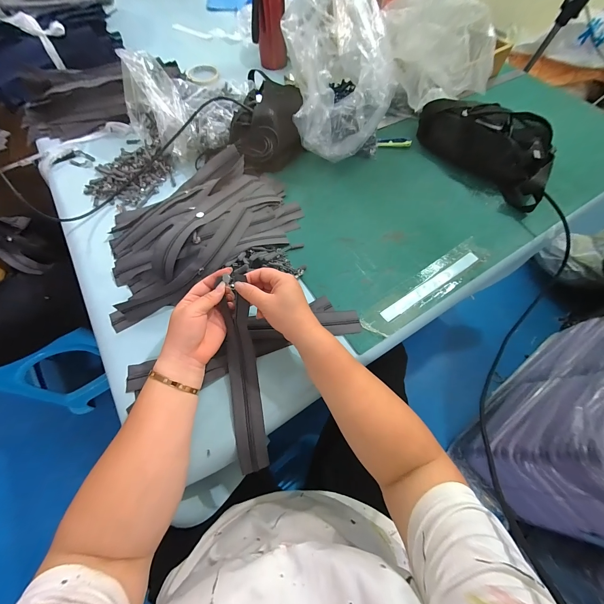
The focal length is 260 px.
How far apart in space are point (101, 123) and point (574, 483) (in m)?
1.413

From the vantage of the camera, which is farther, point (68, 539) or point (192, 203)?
point (192, 203)

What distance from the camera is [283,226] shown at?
50.2cm

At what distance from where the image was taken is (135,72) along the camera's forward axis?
51.1cm

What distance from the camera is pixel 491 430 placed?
2.895ft

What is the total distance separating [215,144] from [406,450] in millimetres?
625

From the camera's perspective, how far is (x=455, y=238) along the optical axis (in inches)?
19.13

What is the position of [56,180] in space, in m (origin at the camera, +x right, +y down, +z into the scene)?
(-0.534, -0.264, 0.573)

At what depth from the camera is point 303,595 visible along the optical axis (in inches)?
8.95

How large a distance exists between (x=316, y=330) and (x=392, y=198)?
1.274ft

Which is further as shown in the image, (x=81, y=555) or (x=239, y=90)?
(x=239, y=90)

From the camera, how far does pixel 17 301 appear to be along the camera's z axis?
1.915 feet

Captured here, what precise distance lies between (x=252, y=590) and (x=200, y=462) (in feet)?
0.474

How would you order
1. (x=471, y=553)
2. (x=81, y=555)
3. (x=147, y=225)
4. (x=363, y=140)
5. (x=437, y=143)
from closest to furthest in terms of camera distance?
(x=471, y=553), (x=81, y=555), (x=147, y=225), (x=363, y=140), (x=437, y=143)

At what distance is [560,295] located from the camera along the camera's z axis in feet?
3.959

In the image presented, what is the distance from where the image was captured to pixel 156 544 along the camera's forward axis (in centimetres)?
28.8

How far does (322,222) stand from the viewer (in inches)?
20.55

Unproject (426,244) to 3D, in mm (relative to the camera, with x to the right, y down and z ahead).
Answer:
(229, -106, 485)

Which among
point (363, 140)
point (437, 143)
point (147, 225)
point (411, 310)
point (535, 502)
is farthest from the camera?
point (535, 502)

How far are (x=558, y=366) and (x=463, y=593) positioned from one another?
41.55 inches

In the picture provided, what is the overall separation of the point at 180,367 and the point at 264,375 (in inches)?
4.58

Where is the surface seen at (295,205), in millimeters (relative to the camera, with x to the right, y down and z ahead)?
(-13, -192, 526)
